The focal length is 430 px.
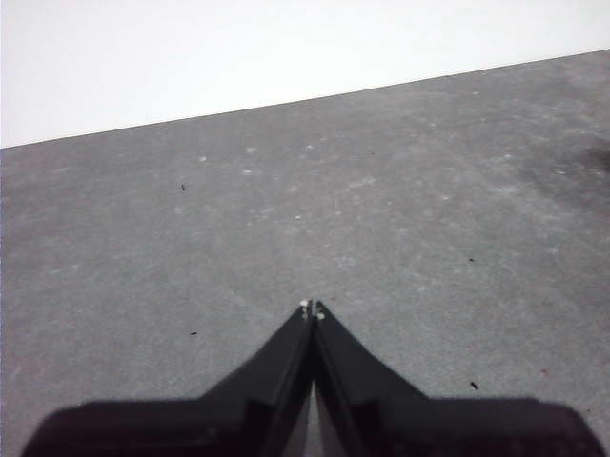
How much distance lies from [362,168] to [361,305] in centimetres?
24.0

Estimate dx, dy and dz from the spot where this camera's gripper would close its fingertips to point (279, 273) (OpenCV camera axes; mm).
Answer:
(-27, 10, 222)

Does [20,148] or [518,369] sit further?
[20,148]

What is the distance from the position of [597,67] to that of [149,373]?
92.4cm

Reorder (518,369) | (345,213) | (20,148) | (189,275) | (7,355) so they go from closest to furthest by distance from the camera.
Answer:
1. (518,369)
2. (7,355)
3. (189,275)
4. (345,213)
5. (20,148)

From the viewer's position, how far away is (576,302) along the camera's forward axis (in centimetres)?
30.2

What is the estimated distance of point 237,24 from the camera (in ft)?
2.276

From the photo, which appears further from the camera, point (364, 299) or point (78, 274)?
point (78, 274)

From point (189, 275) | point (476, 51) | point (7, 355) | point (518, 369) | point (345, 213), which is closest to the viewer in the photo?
point (518, 369)

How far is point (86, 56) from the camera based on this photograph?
2.155 ft

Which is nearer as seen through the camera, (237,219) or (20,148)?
(237,219)

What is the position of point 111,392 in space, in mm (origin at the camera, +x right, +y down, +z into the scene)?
(-122, 100, 266)

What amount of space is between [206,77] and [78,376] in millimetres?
561

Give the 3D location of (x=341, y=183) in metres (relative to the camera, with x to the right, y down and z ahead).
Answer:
(0.033, -0.052, 0.489)

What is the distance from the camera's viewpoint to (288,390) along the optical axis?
86 millimetres

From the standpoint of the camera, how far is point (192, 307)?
32.7 centimetres

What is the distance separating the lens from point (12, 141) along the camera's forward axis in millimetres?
685

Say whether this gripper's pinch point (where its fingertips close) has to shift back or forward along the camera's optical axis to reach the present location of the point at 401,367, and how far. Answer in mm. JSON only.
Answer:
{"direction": "forward", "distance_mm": 134}

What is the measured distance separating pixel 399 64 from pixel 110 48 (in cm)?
49.1

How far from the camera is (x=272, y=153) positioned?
1.904 ft

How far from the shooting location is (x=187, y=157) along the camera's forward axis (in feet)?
1.933

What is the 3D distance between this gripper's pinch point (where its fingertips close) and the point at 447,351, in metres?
0.172

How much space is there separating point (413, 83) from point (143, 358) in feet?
2.335

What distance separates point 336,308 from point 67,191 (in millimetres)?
389

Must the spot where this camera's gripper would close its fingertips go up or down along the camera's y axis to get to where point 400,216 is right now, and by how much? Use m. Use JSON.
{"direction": "up", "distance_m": 0.039}

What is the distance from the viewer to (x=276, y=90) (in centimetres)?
76.4

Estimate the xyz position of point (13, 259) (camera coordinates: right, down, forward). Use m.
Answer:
(-0.276, 0.028, 0.403)
